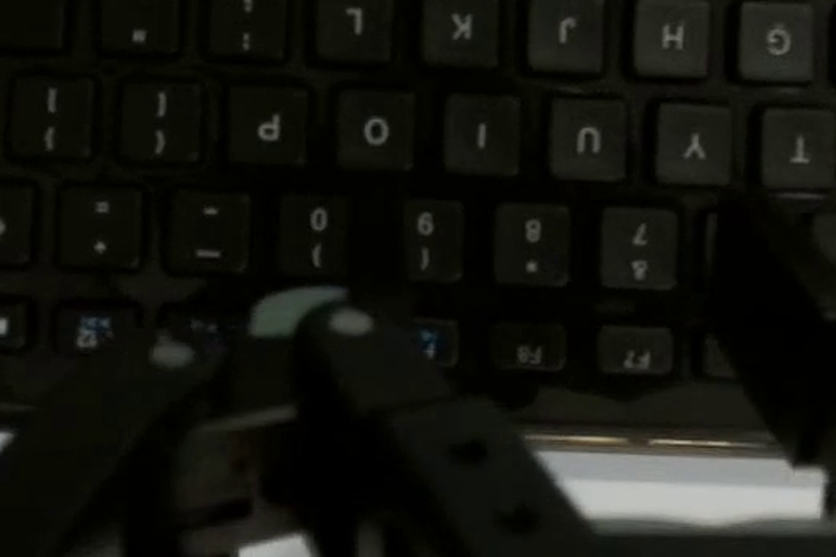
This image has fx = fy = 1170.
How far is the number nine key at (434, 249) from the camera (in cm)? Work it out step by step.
Real span ≈ 1.4 cm
Endpoints: (434, 200), (434, 282)
Span in the image = 282 - 200 = 82 px
Depth = focal length × real span / span in the image = 1170 × 1.4 / 82 = 20.0 cm
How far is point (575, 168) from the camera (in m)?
0.21
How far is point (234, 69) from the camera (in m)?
0.21
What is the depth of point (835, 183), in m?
0.21
